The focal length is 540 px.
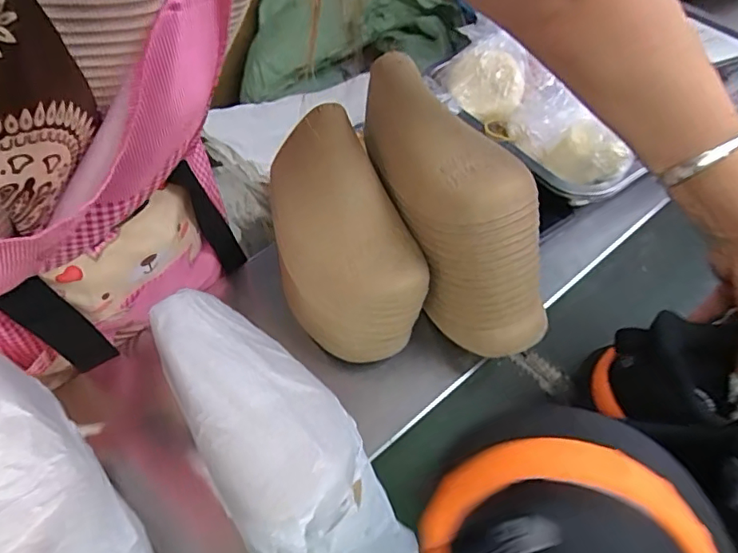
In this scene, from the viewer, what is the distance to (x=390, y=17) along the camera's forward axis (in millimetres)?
1333

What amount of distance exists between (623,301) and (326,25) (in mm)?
1014

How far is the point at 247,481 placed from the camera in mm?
343

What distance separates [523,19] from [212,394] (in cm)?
31.9

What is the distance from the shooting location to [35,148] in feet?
0.645

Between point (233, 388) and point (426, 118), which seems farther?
point (426, 118)

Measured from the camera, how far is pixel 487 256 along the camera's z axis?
391mm

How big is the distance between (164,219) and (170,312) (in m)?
0.082

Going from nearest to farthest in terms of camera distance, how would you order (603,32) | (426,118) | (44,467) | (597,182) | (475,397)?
(44,467)
(603,32)
(426,118)
(475,397)
(597,182)

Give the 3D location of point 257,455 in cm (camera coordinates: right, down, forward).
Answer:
(-7.4, 11.8, 34.9)

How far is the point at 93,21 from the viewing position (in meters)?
0.212

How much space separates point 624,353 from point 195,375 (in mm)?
305

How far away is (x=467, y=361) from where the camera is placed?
48.8cm

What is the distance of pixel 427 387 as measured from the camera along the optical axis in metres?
0.476

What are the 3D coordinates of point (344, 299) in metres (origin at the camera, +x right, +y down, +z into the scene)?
(-0.020, 0.018, 0.424)

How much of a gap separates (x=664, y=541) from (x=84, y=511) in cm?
26.7

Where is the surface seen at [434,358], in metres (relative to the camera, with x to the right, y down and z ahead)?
(0.057, 0.074, 0.487)

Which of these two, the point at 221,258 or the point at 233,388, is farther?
the point at 221,258

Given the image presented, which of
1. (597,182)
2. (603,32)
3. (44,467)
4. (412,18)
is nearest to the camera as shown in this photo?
(44,467)

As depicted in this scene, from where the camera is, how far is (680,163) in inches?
14.55

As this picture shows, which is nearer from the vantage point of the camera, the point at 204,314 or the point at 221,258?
the point at 204,314

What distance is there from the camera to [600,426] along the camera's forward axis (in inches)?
7.52

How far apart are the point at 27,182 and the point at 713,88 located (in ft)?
1.215
